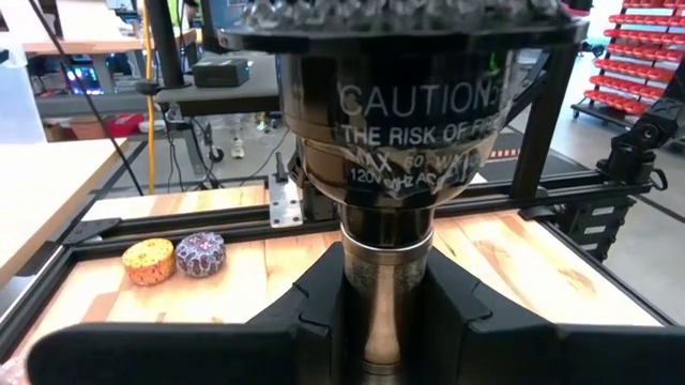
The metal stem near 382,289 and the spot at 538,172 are 469mm apart.
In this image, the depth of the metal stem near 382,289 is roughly 75mm.
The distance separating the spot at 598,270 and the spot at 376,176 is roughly 445mm.
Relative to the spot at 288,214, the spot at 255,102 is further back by 107mm.
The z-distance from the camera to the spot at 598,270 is 391mm.
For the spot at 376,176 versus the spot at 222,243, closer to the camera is the spot at 376,176.
